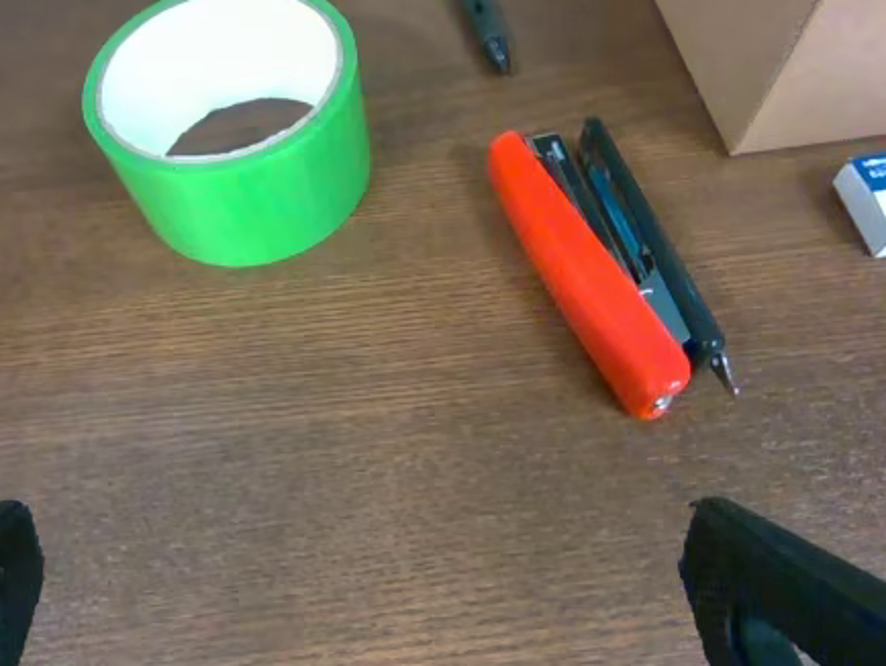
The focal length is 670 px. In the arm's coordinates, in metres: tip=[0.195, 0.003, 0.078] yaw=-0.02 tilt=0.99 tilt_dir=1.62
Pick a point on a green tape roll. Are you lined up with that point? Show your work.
Green tape roll: at (243, 41)
Where the gripper would land if it went straight down: (403, 603)
Gap right in the picture ≈ -0.055 m
Gap up in the picture ≈ 0.188 m
Picture right, in the arm's axes = (cos(yaw), sin(yaw)) = (cos(-0.02), sin(-0.02)) = (1.000, -0.020)
Picture up, in the arm's axes = (-sin(yaw), cos(yaw)) = (0.020, 1.000)
Move = gap right × picture right + gap up × picture up = -0.055 × (1.000, -0.020) + 0.188 × (0.020, 1.000) = (-0.051, 0.189) m
Goal = tip + move = (0.195, 0.003) + (-0.051, 0.189) = (0.144, 0.192) m
Distance to move = √((-0.051)² + 0.189²) = 0.196 m
Lined up (within 0.02 m)? 0.196 ≥ 0.02, so no
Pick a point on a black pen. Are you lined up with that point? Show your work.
Black pen: at (488, 29)
Where the gripper would land if it went straight down: (403, 603)
Gap right in the picture ≈ 0.039 m
Gap up in the picture ≈ 0.215 m
Picture right, in the arm's axes = (cos(yaw), sin(yaw)) = (cos(-0.02), sin(-0.02)) = (1.000, -0.020)
Picture up, in the arm's axes = (-sin(yaw), cos(yaw)) = (0.020, 1.000)
Move = gap right × picture right + gap up × picture up = 0.039 × (1.000, -0.020) + 0.215 × (0.020, 1.000) = (0.043, 0.214) m
Goal = tip + move = (0.195, 0.003) + (0.043, 0.214) = (0.238, 0.217) m
Distance to move = √(0.043² + 0.214²) = 0.218 m
Lined up (within 0.02 m)? 0.218 ≥ 0.02, so no
